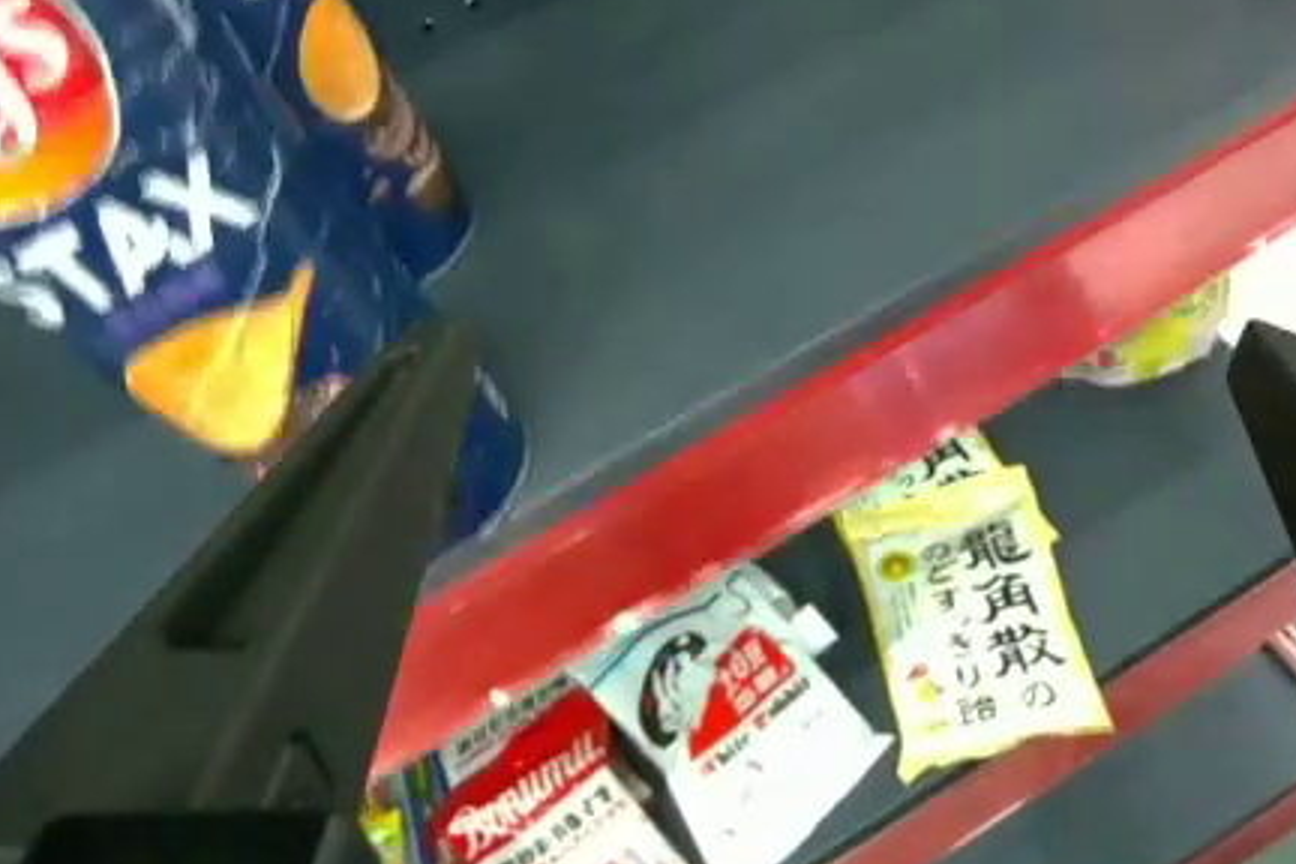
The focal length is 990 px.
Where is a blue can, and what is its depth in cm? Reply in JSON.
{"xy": [43, 124], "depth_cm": 17.2}
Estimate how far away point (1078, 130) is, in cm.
31.9
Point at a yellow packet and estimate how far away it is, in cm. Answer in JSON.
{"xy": [982, 652], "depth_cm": 63.0}
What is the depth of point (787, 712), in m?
0.631
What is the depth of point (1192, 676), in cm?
64.7
